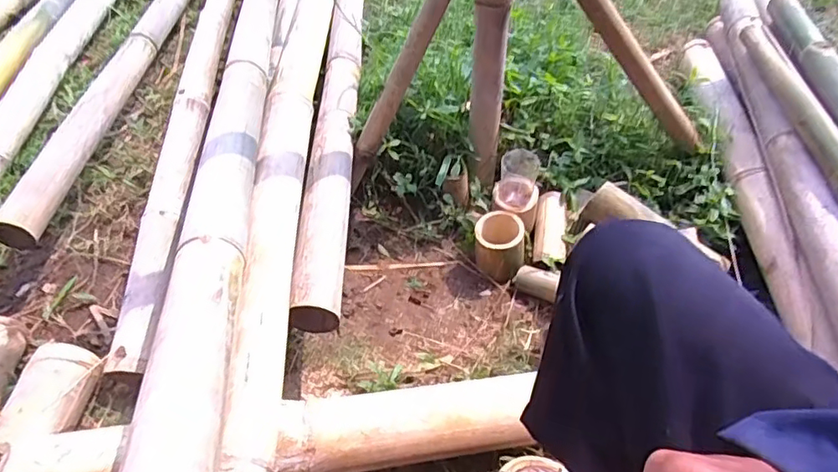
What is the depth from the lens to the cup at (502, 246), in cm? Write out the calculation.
Edge pixels: (500, 210), (500, 283)
Physical size parallel to the image plane ≈ 12.6 cm
Apparent size = 283 − 210 = 73 px
Focal length ≈ 540 px
Distance = focal length × physical size ÷ apparent size = 540 × 12.6 ÷ 73 = 93.2 cm
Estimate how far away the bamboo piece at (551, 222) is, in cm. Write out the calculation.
Edge pixels: (550, 191), (548, 262)
Physical size parallel to the image plane ≈ 12.7 cm
Apparent size = √((550 − 548)² + (262 − 191)²) = 71 px
Distance = focal length × physical size ÷ apparent size = 540 × 12.7 ÷ 71 = 96.6 cm
